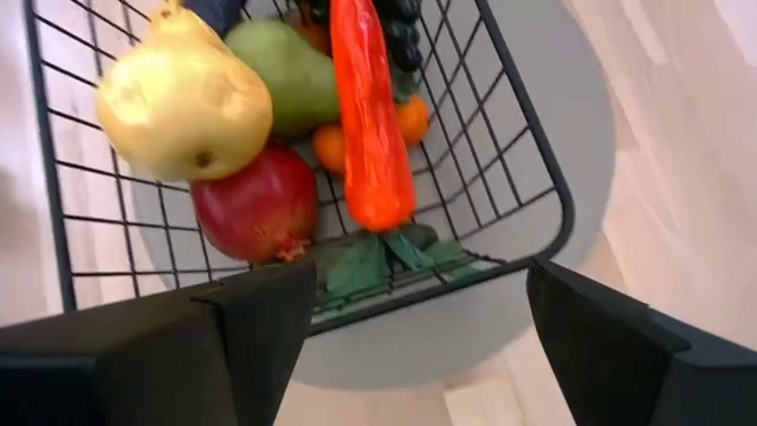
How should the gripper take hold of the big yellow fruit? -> It should close gently around the fruit's rounded sides and lift it straight up so that it clears the basket's wires.
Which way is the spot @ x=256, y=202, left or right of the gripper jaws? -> left
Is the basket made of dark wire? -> Yes, the basket is made of dark wire.
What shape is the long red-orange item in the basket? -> It is long and narrow, with a rounded end.
